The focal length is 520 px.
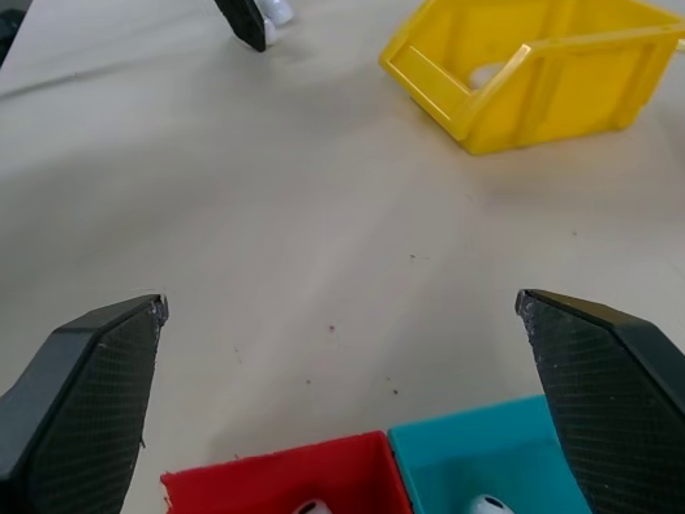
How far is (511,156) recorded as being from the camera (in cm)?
36.0

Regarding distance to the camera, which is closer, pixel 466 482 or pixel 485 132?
pixel 466 482

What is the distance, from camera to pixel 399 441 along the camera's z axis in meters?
0.169

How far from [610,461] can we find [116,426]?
0.237ft

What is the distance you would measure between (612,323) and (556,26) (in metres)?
0.451

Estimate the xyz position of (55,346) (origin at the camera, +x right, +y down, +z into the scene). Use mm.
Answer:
(-40, 13, 70)

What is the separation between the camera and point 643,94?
1.224 ft

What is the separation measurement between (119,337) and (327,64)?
0.421m

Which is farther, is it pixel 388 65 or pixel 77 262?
pixel 388 65

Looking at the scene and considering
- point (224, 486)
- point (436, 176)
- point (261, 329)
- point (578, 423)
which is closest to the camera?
point (578, 423)

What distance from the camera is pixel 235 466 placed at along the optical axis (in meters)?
0.156

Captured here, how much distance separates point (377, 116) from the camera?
39.3 centimetres

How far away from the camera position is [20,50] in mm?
456

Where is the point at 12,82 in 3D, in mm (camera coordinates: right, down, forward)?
(-271, -144, 411)

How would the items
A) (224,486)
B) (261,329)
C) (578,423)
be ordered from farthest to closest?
(261,329)
(224,486)
(578,423)

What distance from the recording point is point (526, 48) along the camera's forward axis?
0.310 metres

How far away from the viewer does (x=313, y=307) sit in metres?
0.253

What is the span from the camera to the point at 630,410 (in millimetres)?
71

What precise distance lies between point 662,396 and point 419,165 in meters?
0.294

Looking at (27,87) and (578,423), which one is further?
(27,87)

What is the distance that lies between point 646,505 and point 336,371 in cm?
16.6

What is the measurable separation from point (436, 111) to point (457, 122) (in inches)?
0.91

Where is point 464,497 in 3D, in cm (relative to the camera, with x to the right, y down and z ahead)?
(4.2, 8.4, 17.9)
